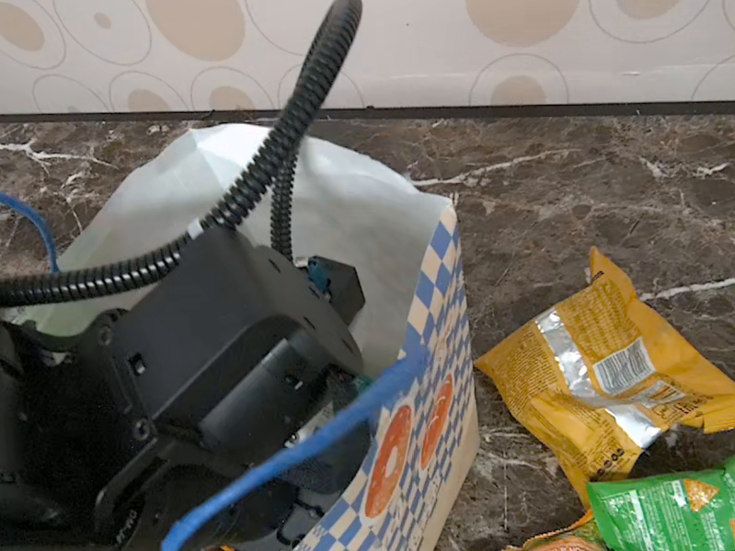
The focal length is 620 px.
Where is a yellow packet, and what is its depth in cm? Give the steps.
Position in the image: (600, 376)
Edge pixels: (553, 453), (678, 333)
Size in the image = sqrt((678 - 553)^2 + (453 - 333)^2) = 173 px
Real size ≈ 12.9 cm
Distance = focal length * real size / size in the image = 620 * 12.9 / 173 = 46.2 cm
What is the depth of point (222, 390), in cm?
19.0
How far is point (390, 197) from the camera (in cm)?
29.4
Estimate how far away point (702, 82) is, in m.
0.61
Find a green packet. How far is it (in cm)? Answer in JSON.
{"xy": [673, 518], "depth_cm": 39.7}
